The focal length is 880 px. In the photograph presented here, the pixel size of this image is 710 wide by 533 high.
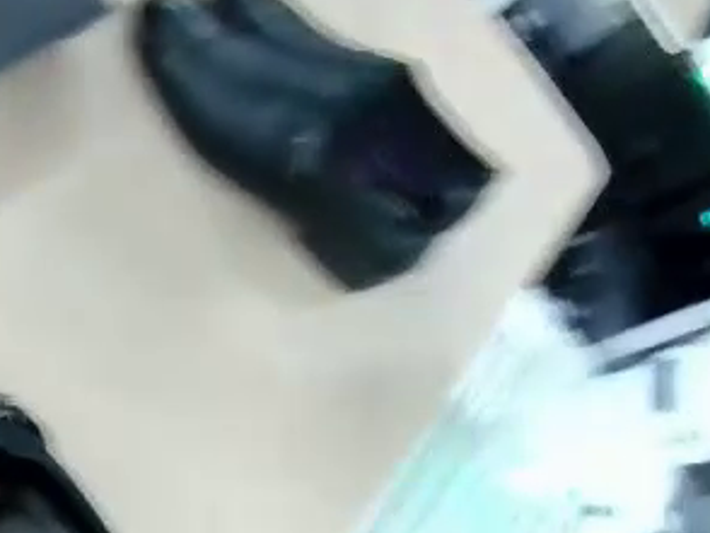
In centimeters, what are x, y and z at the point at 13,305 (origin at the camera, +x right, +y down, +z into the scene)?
(-19.6, 1.9, 47.7)

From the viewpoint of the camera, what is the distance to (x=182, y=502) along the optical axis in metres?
0.497

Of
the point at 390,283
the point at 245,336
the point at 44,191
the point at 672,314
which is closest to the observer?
the point at 44,191

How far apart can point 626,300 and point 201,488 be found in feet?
6.390

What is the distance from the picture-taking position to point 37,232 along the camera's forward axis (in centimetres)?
50.5

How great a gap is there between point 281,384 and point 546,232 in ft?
1.239

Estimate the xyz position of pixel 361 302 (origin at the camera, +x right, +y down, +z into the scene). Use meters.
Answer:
(0.005, 0.027, 0.653)

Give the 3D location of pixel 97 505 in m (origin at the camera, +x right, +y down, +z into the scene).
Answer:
(-0.144, 0.133, 0.463)

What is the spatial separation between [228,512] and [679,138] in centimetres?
155.0

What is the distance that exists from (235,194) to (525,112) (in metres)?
0.413

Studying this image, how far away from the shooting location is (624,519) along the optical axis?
892mm

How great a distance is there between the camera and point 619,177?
6.417 ft

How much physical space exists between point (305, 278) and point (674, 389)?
15.78 inches

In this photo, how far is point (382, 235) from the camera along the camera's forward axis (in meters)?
0.594

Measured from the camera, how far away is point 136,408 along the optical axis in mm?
502

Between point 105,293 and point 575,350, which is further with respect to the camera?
point 575,350

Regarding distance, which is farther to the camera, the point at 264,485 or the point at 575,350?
the point at 575,350

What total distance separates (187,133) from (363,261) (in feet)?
0.500

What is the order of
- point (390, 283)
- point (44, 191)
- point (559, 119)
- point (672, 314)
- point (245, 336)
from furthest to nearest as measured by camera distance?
point (672, 314), point (559, 119), point (390, 283), point (245, 336), point (44, 191)

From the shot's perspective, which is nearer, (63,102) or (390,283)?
(63,102)

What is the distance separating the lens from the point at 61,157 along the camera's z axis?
535 mm

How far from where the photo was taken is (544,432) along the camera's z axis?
0.895 m

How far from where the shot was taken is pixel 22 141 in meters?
0.522
